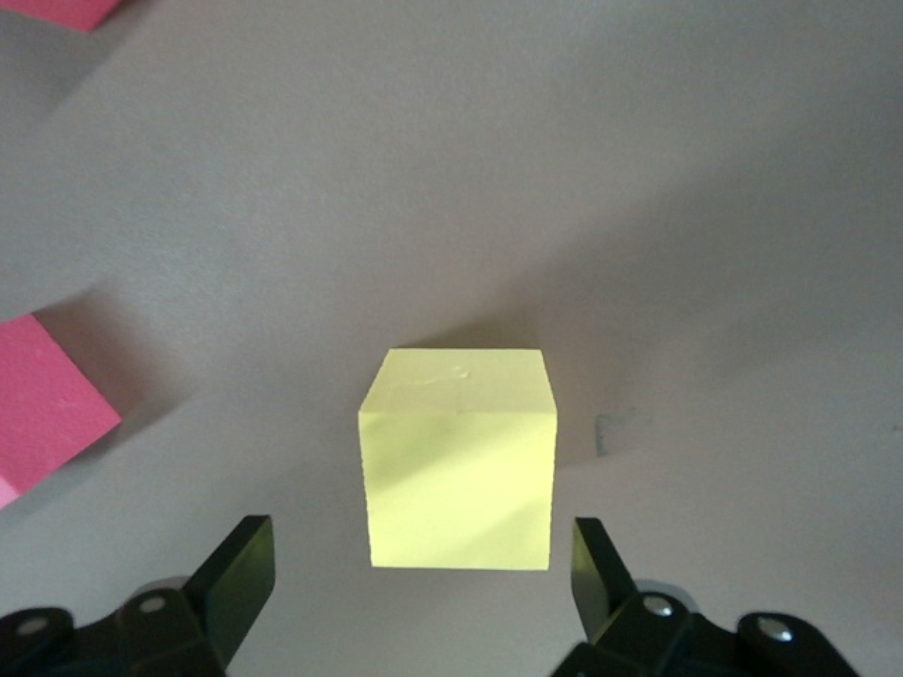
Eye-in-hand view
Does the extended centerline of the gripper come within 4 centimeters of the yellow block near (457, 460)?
Yes.
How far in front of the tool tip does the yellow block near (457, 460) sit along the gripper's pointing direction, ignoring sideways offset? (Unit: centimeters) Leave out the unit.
1.3
